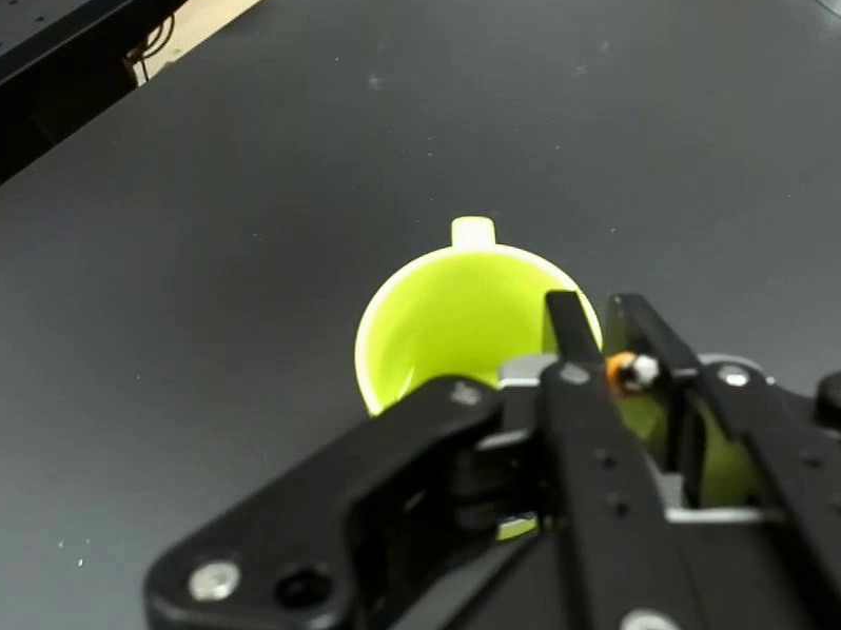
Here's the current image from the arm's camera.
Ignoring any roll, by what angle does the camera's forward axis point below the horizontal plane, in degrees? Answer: 59
